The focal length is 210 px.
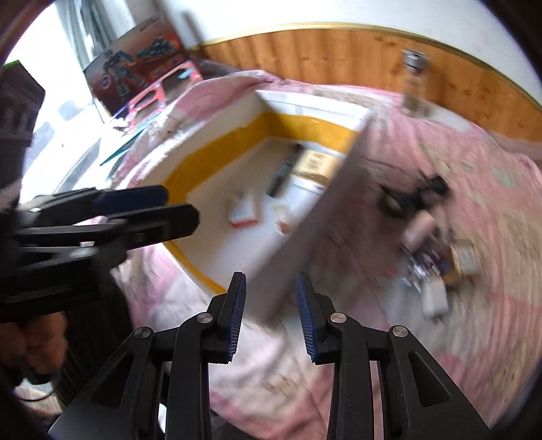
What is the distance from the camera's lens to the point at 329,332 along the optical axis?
0.07 meters

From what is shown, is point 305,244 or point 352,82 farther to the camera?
point 352,82

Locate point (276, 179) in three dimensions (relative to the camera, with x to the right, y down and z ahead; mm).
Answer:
(11, -70, 327)

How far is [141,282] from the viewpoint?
27.5 cm

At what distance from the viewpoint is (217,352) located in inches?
2.38

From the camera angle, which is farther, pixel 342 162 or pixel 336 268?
pixel 336 268

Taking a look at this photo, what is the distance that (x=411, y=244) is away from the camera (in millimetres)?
212

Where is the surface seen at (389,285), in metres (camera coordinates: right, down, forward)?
(0.143, 0.073, 0.211)

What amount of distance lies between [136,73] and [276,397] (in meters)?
1.02

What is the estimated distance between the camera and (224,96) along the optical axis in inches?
22.13

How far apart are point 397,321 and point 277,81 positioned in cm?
73.8

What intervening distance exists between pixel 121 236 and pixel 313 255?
0.22m

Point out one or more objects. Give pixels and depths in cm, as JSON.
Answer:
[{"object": "picture carton", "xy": [136, 73], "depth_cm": 53.3}]

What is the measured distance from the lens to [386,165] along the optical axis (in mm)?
311

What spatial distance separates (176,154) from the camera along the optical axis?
0.873ft

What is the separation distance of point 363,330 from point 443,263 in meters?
0.21

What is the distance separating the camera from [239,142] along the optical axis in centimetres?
34.9

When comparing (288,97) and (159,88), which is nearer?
(288,97)
